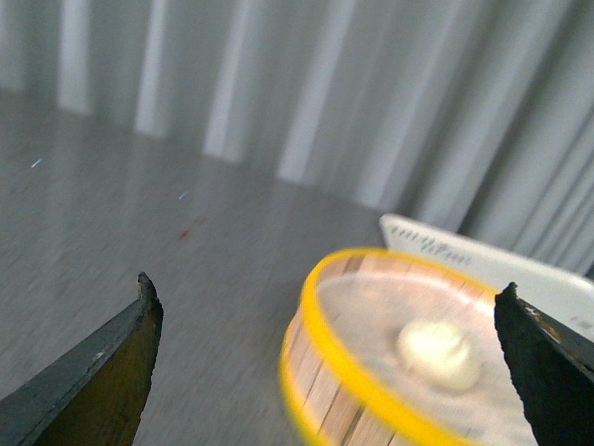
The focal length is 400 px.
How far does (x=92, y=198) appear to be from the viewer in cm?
46.0

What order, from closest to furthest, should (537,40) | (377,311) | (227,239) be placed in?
(377,311)
(227,239)
(537,40)

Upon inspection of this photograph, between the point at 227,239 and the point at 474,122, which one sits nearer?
the point at 227,239

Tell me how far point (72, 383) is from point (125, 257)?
1.058 ft

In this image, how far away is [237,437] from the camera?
22.6 cm

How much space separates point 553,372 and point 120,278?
322 mm

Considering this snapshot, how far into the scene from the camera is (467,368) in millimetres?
273

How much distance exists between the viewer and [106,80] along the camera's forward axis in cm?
74.7

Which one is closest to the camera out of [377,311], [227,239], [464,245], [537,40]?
[377,311]

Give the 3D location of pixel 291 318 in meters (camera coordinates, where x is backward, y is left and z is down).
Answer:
(-0.356, 0.005, 0.085)

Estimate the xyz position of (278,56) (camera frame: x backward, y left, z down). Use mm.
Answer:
(-689, 32, -288)

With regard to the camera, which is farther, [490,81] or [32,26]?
[32,26]

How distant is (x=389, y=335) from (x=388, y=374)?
5.1 cm

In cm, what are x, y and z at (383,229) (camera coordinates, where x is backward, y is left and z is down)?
(-67.0, -14.4, 1.1)

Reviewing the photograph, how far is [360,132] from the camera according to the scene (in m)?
0.728

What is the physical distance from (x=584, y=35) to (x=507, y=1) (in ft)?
0.409

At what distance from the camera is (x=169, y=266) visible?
374 millimetres

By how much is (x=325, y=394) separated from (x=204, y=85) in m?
0.634

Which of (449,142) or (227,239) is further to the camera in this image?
(449,142)

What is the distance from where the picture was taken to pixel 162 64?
2.285 feet

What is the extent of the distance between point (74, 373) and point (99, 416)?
1.0cm

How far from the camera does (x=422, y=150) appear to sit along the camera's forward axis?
2.395 ft

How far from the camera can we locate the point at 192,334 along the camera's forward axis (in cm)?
29.7
